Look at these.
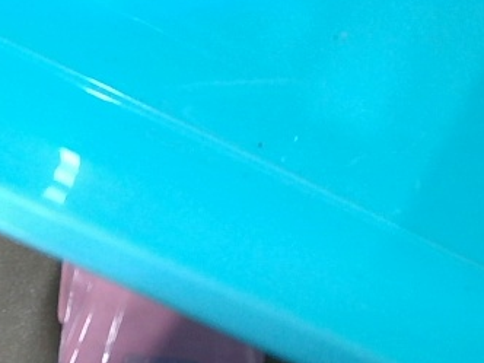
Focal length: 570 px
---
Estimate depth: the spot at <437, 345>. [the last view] Maybe 13.8 cm.
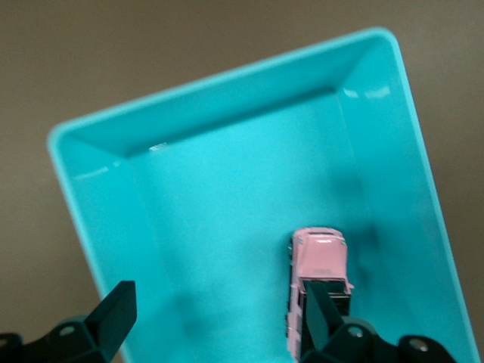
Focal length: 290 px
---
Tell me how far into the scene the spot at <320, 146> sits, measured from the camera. The camera is 29.2 cm from the spot at <320, 146>.
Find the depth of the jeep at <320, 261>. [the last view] About 26.8 cm.
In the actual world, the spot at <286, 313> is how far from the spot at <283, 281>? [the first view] Looks like 0.9 cm.
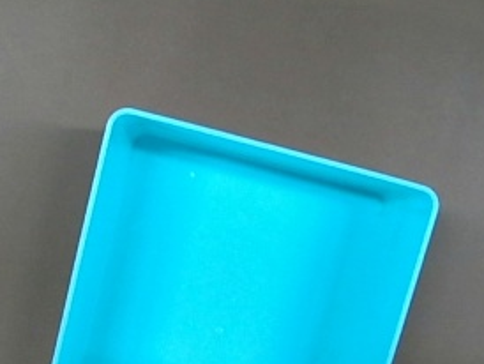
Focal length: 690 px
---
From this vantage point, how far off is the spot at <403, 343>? Roughly 59.7 cm from the viewpoint.
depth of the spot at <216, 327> 58.6 cm.
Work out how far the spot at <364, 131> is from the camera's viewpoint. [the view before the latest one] I'd say 25.7 cm.
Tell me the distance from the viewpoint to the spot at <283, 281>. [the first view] 13.3 cm from the camera.
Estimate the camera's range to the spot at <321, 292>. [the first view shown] Depth: 13.5 cm.
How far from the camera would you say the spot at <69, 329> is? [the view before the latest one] Roughly 10.6 cm from the viewpoint.
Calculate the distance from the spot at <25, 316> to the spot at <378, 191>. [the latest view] 31.8 cm or so.
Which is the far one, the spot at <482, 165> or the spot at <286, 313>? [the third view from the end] It's the spot at <482, 165>.
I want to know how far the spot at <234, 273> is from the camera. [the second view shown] Its depth is about 30.1 cm.
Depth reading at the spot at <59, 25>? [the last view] It's about 57.3 cm away.
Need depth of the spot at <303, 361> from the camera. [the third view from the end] Close to 12.8 cm.
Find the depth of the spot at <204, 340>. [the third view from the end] I'd say 13.0 cm.
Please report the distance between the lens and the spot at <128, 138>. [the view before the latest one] 25.5 cm from the camera.
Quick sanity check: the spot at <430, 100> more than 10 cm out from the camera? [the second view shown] yes
